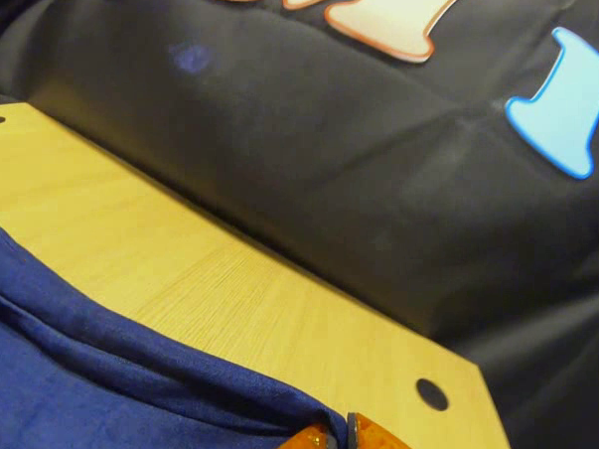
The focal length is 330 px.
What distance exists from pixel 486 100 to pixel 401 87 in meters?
0.118

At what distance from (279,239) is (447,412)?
36.1cm

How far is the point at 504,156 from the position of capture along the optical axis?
0.366 metres

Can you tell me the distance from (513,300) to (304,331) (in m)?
0.365

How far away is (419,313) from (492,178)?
0.882ft

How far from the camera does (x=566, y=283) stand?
0.402 m

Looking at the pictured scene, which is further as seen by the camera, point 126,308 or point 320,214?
point 320,214

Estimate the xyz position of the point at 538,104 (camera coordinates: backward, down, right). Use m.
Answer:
(-0.327, -0.215, 0.322)

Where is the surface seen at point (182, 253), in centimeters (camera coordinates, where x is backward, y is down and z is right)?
(-36.1, 3.5, -14.1)

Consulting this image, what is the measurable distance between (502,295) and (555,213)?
0.595ft

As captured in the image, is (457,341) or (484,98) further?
(457,341)

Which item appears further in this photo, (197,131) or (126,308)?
(197,131)

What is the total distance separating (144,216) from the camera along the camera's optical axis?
38.7 centimetres

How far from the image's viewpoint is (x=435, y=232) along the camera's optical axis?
41.8 cm

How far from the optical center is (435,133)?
0.374 metres

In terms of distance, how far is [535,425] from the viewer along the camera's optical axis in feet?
1.408

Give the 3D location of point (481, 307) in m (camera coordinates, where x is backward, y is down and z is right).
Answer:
(-0.446, 0.149, 0.300)

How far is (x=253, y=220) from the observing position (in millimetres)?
458

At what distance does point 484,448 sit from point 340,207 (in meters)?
0.416

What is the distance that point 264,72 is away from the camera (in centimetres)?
37.6

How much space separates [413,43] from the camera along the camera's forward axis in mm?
329

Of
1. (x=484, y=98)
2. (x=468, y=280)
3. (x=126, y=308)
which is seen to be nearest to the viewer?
(x=126, y=308)

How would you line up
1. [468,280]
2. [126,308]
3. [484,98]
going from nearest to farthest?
[126,308], [484,98], [468,280]
